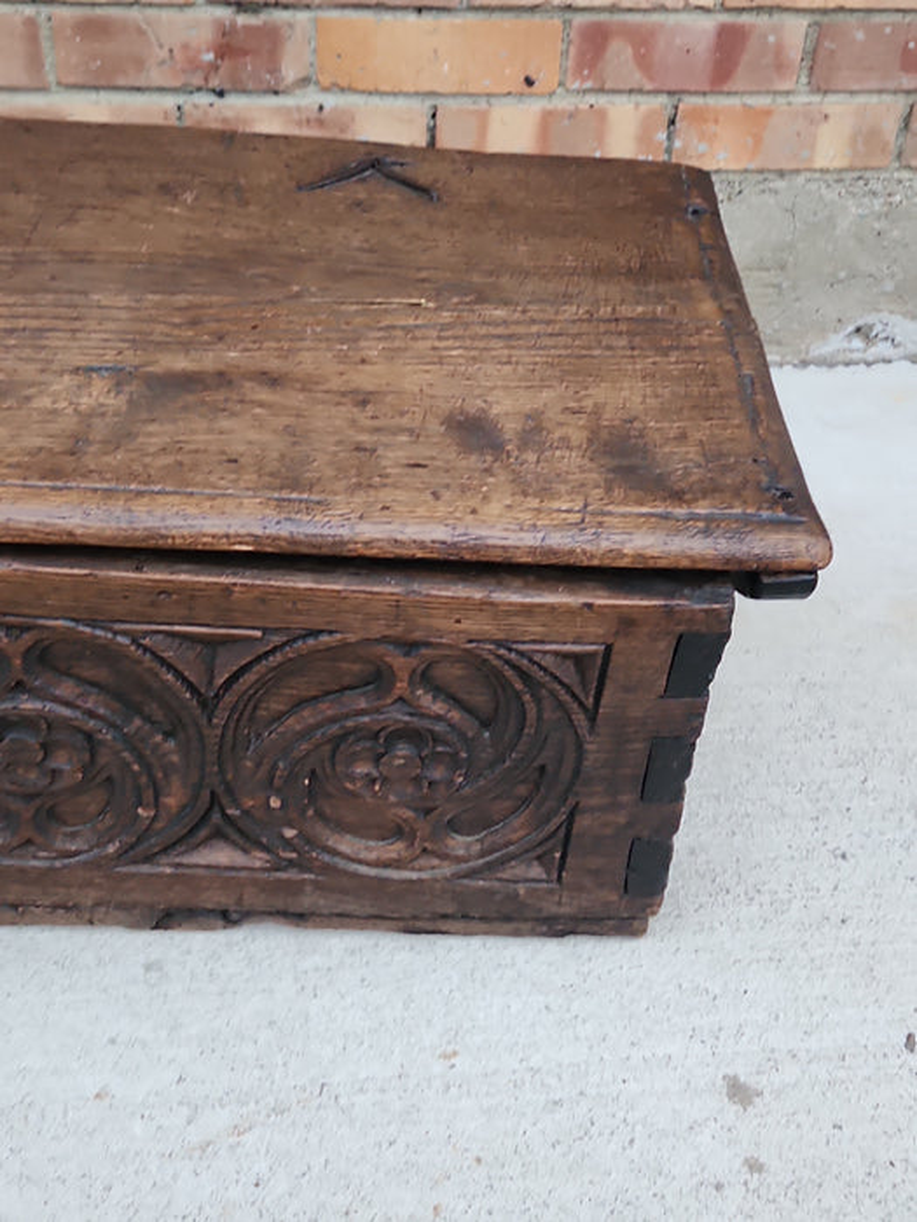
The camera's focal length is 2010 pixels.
<question>Looking at this picture, how long is the red brick seen at x=180, y=51? Use meters.</question>
<answer>0.20</answer>
<question>please estimate depth for the red brick seen at x=180, y=51
Use meters.</question>
<answer>1.62</answer>
